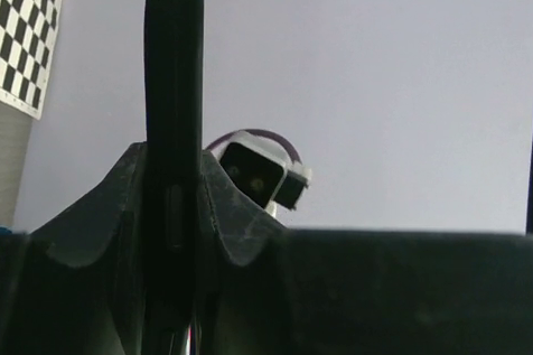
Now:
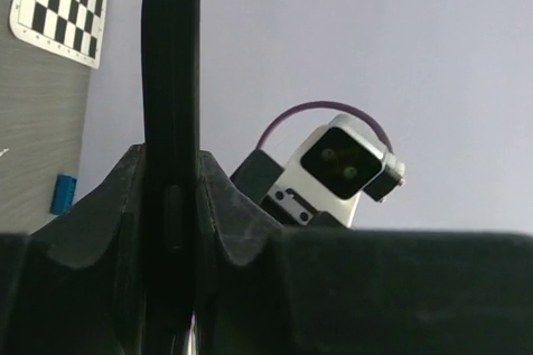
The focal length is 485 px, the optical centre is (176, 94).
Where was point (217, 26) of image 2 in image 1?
hidden
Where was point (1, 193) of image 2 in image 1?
out of view
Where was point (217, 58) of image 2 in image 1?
hidden
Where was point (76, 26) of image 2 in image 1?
[23, 76]
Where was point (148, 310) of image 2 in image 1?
on the gripper
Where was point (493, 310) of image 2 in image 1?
on the gripper
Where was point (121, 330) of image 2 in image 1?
on the gripper
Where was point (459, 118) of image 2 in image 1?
[377, 178]
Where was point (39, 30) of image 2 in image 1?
out of view
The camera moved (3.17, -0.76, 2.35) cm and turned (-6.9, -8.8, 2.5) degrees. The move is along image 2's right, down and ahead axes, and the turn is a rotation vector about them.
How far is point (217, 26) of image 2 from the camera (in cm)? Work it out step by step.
In image 1: hidden, so can't triangulate
Estimated depth ≈ 87.5 cm
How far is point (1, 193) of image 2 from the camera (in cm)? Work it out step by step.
In image 1: out of view, so can't triangulate
Estimated depth ≈ 59.8 cm
